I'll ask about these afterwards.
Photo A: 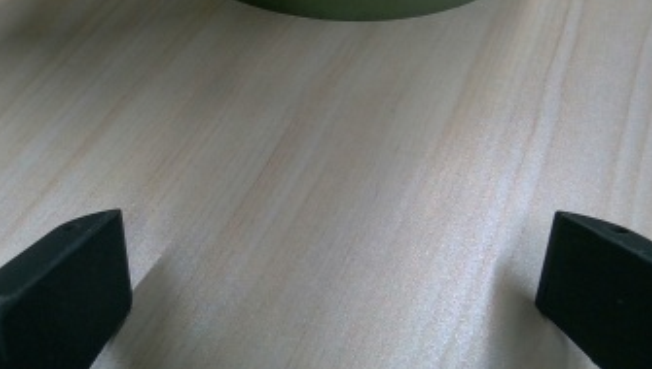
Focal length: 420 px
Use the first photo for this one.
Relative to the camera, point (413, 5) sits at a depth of 14.0 centimeters.
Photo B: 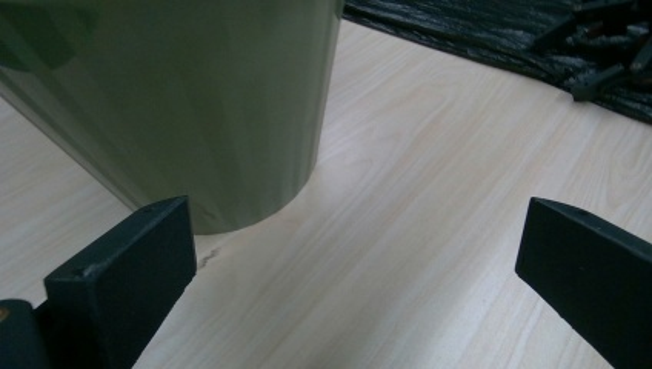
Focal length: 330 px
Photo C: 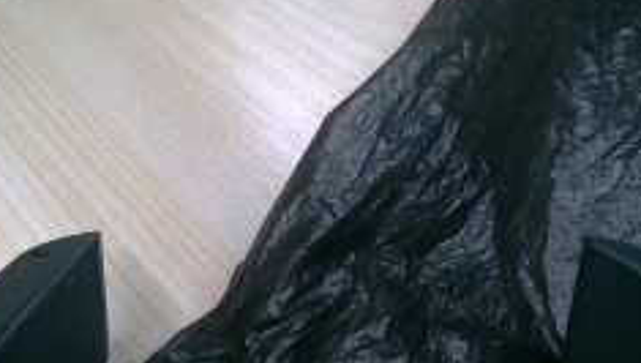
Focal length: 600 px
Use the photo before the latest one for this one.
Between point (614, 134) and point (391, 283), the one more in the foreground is point (391, 283).
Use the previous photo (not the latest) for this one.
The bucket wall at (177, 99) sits 13.0 centimeters from the camera.
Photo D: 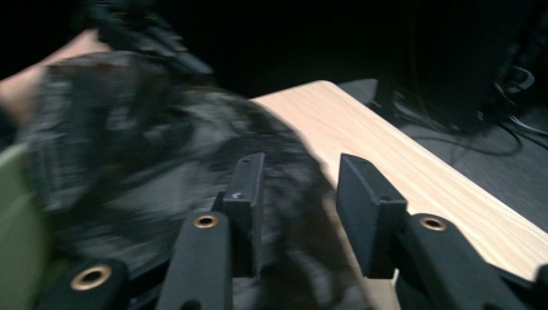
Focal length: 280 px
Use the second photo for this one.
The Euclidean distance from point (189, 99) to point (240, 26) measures 3.5 centimeters.
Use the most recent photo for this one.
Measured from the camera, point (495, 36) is 122.1 centimeters away.
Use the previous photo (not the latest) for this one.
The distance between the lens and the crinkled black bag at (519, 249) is 9.7 centimeters.
